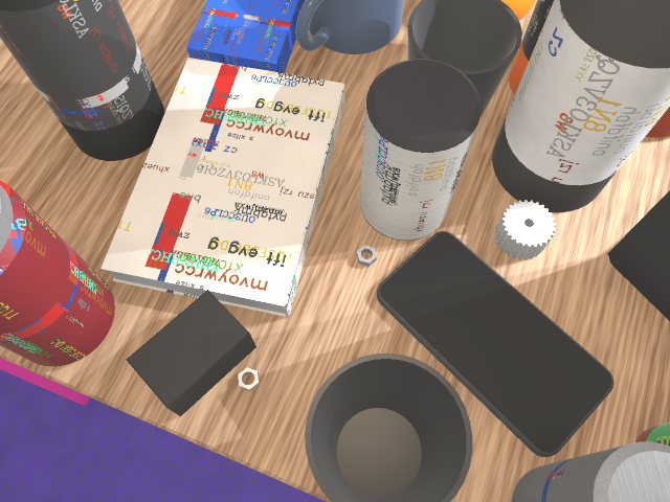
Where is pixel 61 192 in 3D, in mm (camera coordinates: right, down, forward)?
(-210, -45, 449)

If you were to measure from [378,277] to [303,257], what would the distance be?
0.06 meters

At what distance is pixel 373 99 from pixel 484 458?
0.756ft

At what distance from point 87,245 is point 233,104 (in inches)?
6.02

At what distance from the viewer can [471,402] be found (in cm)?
38.2

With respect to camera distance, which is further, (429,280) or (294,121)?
(294,121)

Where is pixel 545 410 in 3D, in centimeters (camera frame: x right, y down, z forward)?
(13.4, 10.1, 37.1)

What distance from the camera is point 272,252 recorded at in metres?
0.40

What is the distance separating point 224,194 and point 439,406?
21.1 cm

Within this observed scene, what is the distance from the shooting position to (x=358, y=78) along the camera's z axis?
0.49m

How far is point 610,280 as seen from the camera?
1.364ft

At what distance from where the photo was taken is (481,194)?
446 millimetres

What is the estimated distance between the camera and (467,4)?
40.1cm

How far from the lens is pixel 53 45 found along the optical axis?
13.75 inches

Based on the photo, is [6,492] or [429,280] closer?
[429,280]

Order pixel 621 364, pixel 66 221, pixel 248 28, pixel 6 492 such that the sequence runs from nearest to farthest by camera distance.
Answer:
pixel 621 364 → pixel 66 221 → pixel 248 28 → pixel 6 492

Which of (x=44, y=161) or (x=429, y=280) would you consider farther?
(x=44, y=161)

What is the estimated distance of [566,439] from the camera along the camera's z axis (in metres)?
0.36

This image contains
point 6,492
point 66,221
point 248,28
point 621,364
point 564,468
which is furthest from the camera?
point 6,492

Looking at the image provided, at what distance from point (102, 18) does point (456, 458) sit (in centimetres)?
32.8

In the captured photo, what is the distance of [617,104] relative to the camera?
32.5 centimetres

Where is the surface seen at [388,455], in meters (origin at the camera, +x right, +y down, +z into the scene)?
(0.034, 0.128, 0.365)

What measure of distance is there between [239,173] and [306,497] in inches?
33.67
